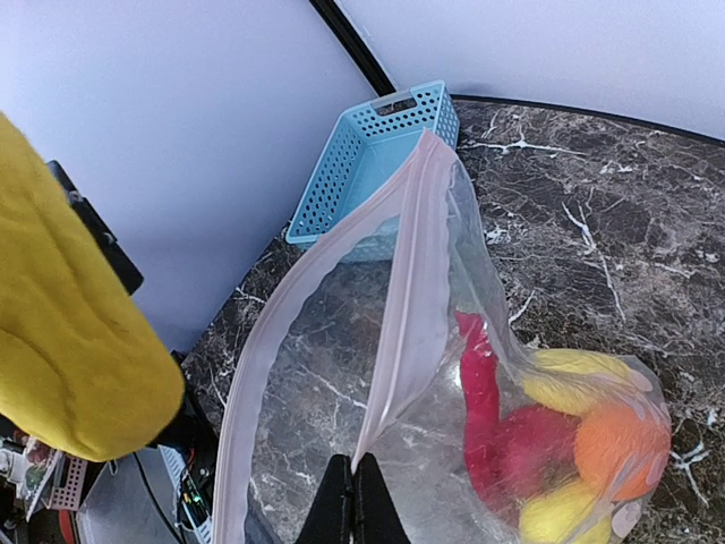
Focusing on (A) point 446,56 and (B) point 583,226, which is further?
(A) point 446,56

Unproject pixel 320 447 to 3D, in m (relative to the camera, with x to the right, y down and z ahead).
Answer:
(-0.039, 0.210, 0.436)

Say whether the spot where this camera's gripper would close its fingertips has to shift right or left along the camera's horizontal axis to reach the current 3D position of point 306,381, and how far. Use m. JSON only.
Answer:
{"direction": "left", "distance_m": 0.062}

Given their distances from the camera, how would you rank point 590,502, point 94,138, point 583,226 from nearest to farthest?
1. point 590,502
2. point 583,226
3. point 94,138

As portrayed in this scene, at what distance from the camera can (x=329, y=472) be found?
0.268 ft

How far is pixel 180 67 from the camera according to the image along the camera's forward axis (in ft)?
1.813

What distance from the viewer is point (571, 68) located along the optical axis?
0.445 m

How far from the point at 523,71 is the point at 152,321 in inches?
31.07

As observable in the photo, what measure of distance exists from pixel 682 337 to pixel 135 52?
820 mm

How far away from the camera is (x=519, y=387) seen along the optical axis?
278 mm

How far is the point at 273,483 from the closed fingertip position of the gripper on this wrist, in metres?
0.419

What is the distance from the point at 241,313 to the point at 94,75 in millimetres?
482

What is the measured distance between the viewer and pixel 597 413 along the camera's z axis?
21.9cm

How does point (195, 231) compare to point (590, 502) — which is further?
point (195, 231)

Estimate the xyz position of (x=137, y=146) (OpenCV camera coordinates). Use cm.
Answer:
(-35.9, -21.1, 55.9)

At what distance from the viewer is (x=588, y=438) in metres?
0.215

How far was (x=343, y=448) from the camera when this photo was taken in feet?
1.376

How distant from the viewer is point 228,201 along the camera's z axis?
27.32 inches

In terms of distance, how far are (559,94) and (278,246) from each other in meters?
0.552

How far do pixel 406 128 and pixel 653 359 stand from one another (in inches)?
20.79

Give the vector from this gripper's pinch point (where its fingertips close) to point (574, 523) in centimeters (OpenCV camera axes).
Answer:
(15.7, 12.5, 11.0)

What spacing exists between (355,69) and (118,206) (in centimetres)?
54.7

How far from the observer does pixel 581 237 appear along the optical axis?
0.385m

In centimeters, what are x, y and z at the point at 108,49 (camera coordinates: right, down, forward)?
(-39.2, -35.9, 46.7)

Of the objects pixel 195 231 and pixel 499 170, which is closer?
pixel 499 170

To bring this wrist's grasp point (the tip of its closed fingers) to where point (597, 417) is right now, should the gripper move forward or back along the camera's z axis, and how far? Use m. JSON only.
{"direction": "forward", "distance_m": 0.123}

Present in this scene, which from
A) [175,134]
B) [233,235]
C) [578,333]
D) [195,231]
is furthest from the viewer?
[233,235]
